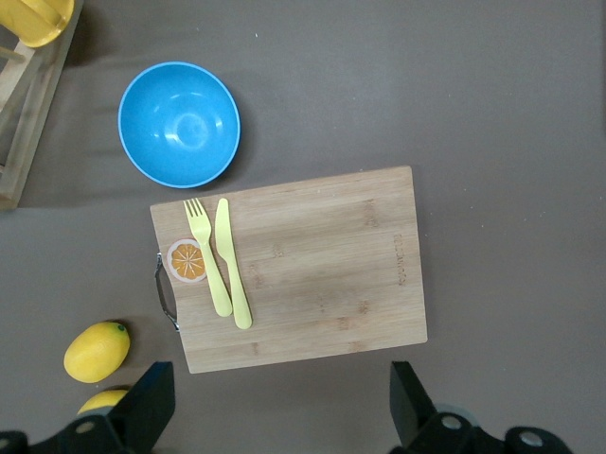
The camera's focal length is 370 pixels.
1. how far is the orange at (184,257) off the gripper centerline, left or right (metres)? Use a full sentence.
The side-to-side move that centers the gripper on the orange at (184,257) is 0.146 m to the left.
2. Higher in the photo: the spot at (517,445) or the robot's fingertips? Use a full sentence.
In the photo, the robot's fingertips appear higher than the spot at (517,445).
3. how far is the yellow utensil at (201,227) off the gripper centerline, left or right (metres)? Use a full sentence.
The side-to-side move that centers the gripper on the yellow utensil at (201,227) is 0.121 m to the left.
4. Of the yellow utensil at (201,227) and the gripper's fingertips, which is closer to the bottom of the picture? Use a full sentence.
The gripper's fingertips are nearer the bottom of the picture than the yellow utensil at (201,227).
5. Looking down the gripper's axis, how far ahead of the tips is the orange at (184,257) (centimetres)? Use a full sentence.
Depth-wise, along the approach, the orange at (184,257) lies in front of the fingers by 30.5 cm.
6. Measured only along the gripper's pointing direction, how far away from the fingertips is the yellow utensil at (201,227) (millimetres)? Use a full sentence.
The gripper's remaining advance to be level with the yellow utensil at (201,227) is 299 mm.
